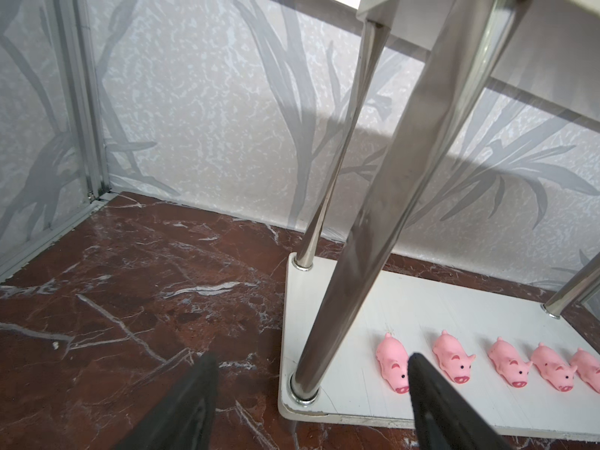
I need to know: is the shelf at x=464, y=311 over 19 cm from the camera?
Yes

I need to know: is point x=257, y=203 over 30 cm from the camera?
Yes

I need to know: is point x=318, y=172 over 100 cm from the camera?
No

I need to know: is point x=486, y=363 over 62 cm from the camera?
No

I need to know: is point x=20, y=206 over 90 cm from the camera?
No

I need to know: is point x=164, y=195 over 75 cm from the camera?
No

